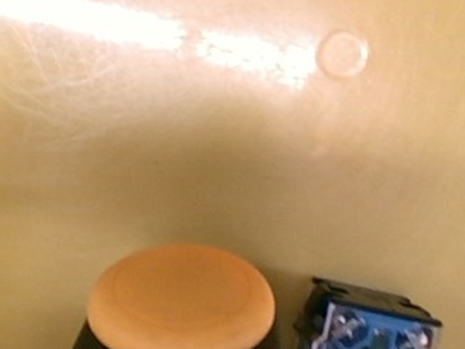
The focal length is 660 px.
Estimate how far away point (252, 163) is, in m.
0.206
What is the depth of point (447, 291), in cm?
21.2
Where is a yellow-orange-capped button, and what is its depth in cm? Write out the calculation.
Pixel: (182, 308)
Endpoints: (88, 310), (274, 310)
Size in the image = 274 - 88 = 186 px
Real size ≈ 3.7 cm
Depth = focal length · real size / size in the image = 660 · 3.7 / 186 = 13.1 cm
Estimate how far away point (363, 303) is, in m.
0.189
